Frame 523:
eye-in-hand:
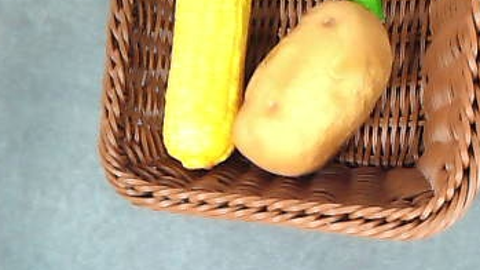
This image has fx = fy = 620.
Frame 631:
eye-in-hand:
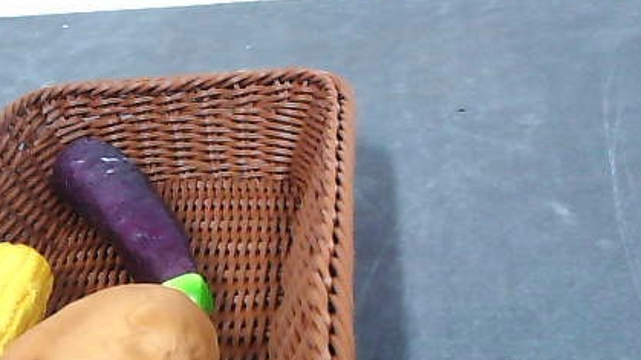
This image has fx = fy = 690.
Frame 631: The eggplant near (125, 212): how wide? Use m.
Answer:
0.028 metres.
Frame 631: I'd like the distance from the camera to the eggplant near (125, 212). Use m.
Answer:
0.312 metres.
